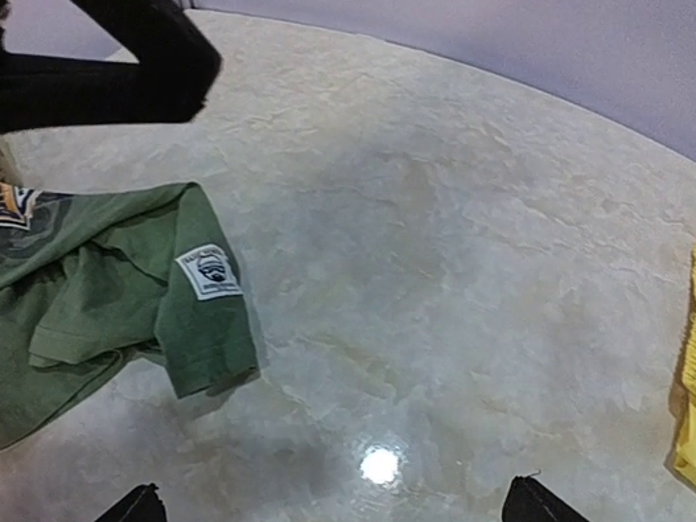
Which has the lower depth value, the point at column 243, row 44 or the point at column 85, row 460?

point at column 85, row 460

What is the distance between the camera and the point at column 591, row 216 in cm? No need to be exact.

34

Does the gap between the lens and the point at column 667, row 335 exceed 10 centimeters? True or false?

true

I'd like to know which is nearer the camera: the point at column 597, row 480 or the point at column 416, row 85.

point at column 597, row 480

Depth to the point at column 592, row 44, please. (Unit: cm) No need to be exact.

40

Compute the norm of the vector from the point at column 243, row 44 to the point at column 592, row 44. (Unit: cm) No need to be exact.

44

How far apart, point to point, are the point at column 85, row 460 and the point at column 667, row 335 in cm? No need to be exact.

42

What is the Euclidean distance between the point at column 597, row 480 and the point at column 416, row 85 in cm? No need to be exact.

41

